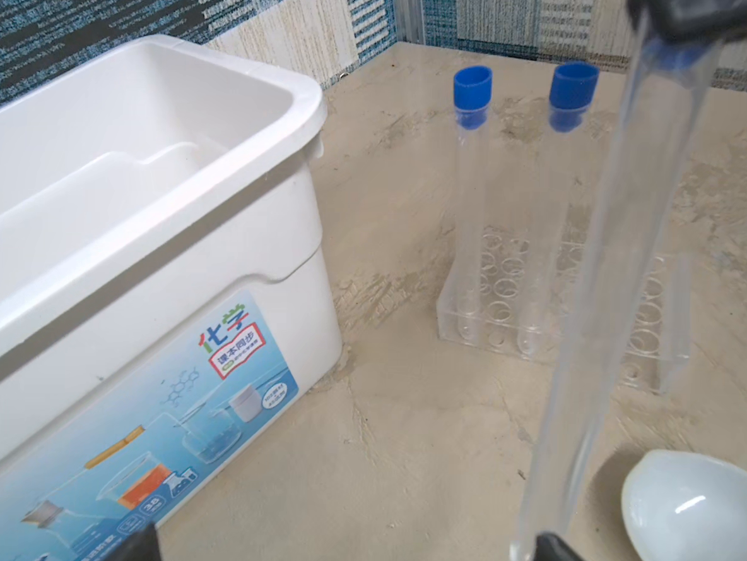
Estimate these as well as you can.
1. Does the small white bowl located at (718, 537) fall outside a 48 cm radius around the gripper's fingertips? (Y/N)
N
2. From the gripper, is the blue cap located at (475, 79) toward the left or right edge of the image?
right
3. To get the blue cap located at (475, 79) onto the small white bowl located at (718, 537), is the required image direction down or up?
down
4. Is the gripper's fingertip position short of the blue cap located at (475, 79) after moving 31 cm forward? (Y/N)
N
